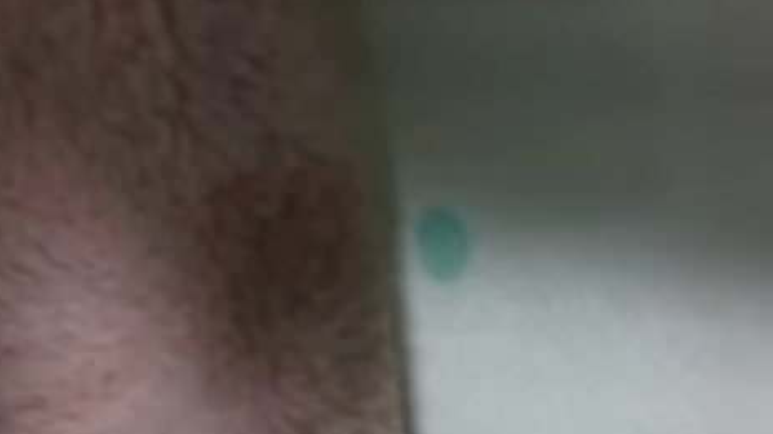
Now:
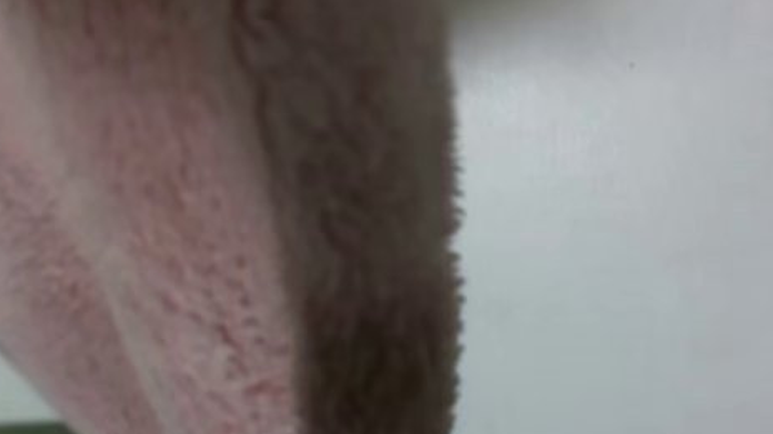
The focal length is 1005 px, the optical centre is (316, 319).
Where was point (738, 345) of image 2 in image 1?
out of view
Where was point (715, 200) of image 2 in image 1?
out of view
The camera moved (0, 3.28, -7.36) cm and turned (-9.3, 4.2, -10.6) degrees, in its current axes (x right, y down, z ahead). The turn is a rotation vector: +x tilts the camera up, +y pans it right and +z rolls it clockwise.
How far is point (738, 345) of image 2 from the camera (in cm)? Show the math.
Match in image 1: out of view, so can't triangulate
Estimated depth ≈ 21.8 cm
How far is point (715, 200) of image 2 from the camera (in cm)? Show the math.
Match in image 1: out of view, so can't triangulate
Estimated depth ≈ 19.7 cm
